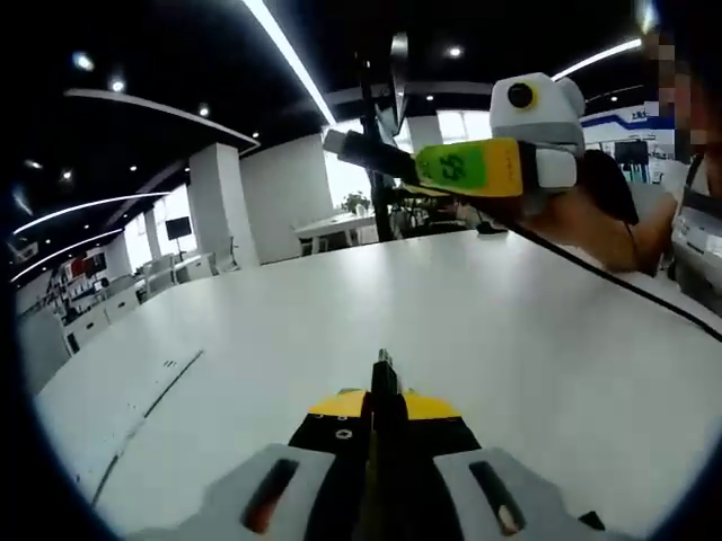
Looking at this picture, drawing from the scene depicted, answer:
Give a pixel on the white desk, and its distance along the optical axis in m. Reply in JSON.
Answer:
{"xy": [282, 337], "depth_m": 0.215}

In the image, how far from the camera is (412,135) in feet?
13.785

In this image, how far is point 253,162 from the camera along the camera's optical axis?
4263 millimetres

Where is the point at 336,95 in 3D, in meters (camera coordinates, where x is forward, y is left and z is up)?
(2.948, 0.697, 2.914)

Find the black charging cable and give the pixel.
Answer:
(619, 282)

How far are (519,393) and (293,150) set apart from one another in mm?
5247

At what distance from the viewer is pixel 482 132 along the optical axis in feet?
12.715

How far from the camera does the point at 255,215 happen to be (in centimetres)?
462.4

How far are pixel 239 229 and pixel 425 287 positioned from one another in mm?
4179

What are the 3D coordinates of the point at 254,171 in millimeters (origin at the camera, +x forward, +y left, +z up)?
(4325, 2760, 2307)

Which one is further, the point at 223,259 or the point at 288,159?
the point at 288,159

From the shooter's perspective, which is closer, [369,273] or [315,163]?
[369,273]

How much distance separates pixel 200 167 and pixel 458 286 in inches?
177.94

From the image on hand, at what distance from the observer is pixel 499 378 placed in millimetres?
122

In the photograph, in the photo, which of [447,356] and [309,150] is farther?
[309,150]

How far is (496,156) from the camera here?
0.080 m

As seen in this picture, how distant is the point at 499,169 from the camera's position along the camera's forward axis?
83mm

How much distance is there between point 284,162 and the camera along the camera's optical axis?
168.54 inches

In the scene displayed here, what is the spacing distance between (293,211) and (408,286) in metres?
4.883
